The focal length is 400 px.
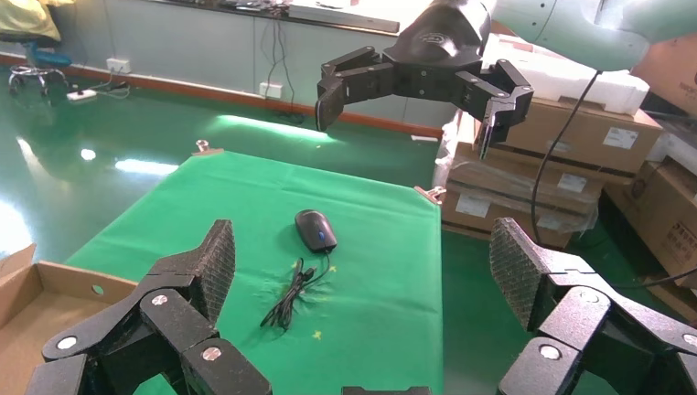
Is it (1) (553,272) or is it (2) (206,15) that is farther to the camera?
(2) (206,15)

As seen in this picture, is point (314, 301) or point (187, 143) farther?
point (187, 143)

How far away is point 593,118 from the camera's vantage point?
1594mm

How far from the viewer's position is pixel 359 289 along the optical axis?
0.624m

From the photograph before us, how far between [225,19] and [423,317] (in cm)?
290.2

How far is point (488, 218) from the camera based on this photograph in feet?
6.342

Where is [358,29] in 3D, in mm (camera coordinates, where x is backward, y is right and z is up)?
(-2740, 63, 1140)

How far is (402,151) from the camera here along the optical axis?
9.025 feet

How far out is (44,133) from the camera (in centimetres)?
251.6

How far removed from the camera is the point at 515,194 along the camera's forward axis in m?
1.838

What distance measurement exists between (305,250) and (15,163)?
7.744 ft

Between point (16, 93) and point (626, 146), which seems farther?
point (16, 93)

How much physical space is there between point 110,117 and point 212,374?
3282 mm

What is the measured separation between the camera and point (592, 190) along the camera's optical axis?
1.754 m

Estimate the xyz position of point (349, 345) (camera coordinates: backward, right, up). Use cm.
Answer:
(-53.1, 0.2, -20.0)

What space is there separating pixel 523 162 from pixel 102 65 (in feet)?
10.761

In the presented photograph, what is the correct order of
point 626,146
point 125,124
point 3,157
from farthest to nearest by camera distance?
point 125,124 → point 3,157 → point 626,146

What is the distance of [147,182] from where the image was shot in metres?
2.137

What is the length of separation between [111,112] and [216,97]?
2.527 ft

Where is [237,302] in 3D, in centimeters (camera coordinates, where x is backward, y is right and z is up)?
(-57.7, -16.4, -15.5)

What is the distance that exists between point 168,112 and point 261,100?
27.52 inches

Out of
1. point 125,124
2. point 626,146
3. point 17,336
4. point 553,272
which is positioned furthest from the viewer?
point 125,124

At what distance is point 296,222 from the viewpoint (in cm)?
73.4
